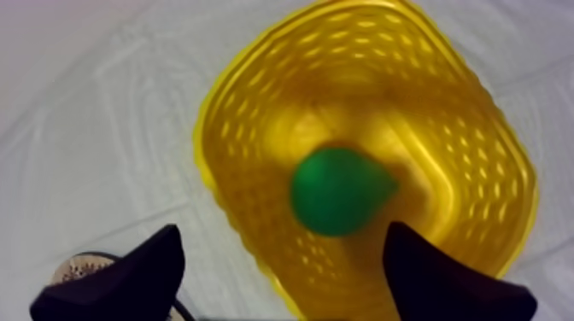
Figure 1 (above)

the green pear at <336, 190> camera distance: 28.4cm
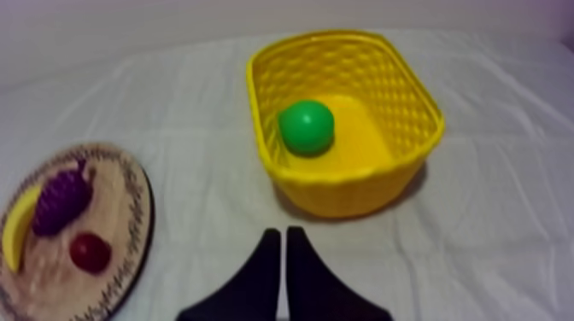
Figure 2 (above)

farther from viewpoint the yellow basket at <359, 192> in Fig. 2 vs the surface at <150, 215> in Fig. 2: the surface at <150, 215> in Fig. 2
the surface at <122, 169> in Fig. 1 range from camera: 34.6cm
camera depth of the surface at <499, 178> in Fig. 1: 20.1cm
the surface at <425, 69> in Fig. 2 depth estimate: 50.2cm
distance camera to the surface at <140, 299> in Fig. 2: 31.7cm
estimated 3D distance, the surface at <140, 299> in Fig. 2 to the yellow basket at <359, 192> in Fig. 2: 26.3cm
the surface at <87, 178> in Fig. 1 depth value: 35.7cm
